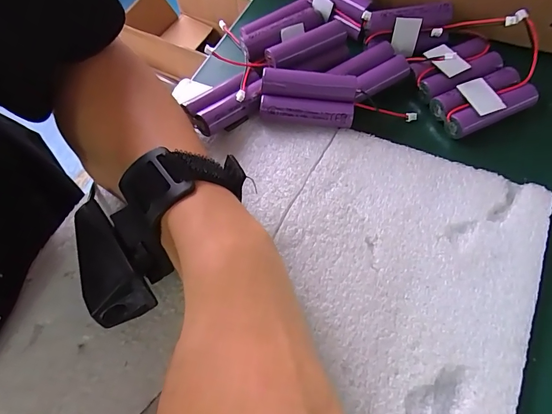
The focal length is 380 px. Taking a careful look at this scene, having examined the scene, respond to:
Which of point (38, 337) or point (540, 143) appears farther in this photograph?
point (540, 143)

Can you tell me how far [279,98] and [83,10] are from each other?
0.13 meters

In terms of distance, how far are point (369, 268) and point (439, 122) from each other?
0.13 meters

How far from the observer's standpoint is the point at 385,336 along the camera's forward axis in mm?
209

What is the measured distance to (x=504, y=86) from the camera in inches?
10.71

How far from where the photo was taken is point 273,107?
26.3 cm

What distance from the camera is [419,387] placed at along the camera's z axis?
0.648 feet

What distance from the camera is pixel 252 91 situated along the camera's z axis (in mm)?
274

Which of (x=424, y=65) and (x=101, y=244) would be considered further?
(x=424, y=65)

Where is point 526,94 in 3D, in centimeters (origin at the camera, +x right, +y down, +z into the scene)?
(18.2, -8.2, 27.0)

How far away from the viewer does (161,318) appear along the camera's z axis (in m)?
0.22

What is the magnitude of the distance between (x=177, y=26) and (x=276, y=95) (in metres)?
0.96

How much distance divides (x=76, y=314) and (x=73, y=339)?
0.01m

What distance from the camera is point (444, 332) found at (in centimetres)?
20.6

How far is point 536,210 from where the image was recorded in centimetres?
23.0

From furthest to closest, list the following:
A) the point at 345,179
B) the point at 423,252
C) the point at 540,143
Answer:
the point at 540,143 > the point at 345,179 > the point at 423,252

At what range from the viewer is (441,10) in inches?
11.39

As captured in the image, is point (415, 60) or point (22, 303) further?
point (415, 60)

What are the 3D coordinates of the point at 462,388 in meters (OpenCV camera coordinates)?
(0.095, 0.092, 0.197)

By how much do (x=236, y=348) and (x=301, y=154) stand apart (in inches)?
5.90

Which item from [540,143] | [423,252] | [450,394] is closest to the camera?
[450,394]

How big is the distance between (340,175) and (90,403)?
7.50 inches

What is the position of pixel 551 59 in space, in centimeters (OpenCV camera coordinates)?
(22.5, -12.1, 30.2)
